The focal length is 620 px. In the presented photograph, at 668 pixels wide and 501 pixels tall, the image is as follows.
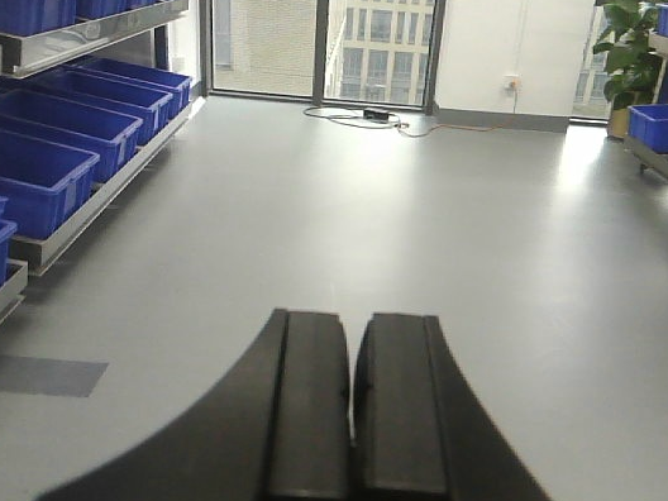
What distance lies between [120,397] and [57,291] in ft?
1.776

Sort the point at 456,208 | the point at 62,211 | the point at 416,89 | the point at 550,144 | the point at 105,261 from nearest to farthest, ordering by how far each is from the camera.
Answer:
the point at 62,211 → the point at 105,261 → the point at 456,208 → the point at 550,144 → the point at 416,89

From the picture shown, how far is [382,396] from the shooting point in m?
0.097

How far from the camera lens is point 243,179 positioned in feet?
9.182

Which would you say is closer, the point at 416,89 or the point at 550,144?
the point at 550,144

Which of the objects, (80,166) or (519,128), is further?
(519,128)

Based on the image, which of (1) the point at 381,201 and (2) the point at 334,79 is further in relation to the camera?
(2) the point at 334,79

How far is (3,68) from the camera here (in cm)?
146.0

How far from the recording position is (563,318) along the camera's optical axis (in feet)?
6.179

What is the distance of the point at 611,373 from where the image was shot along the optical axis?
1.662 metres

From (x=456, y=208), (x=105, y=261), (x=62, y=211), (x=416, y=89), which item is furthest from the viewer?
(x=416, y=89)

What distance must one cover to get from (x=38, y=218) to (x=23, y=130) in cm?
51.6

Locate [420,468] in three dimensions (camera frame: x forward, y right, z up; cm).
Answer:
(8.5, 1.2, -2.9)

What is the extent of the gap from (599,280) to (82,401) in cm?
163.4

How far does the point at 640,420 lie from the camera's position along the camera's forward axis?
1509 millimetres

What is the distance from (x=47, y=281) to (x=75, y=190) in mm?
325

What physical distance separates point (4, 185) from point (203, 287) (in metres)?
0.617

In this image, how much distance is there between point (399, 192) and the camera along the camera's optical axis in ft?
9.030

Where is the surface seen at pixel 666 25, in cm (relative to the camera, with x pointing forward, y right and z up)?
(286.7, 155.8, 105.5)

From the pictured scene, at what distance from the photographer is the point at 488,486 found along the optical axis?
8.2 centimetres

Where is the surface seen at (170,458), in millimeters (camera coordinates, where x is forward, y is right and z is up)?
(81, -21, -26)

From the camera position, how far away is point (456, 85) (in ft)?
12.818

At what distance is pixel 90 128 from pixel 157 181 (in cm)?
46.2
